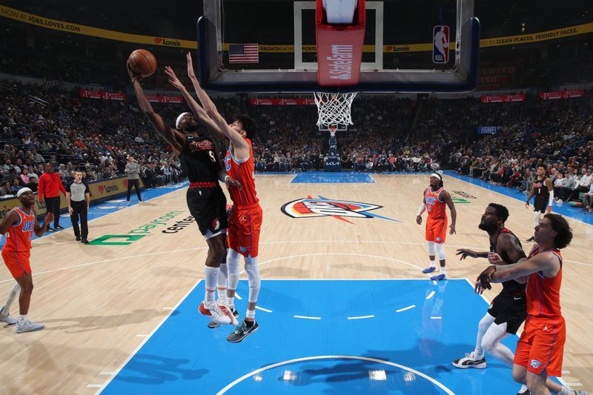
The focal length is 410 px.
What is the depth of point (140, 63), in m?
3.803
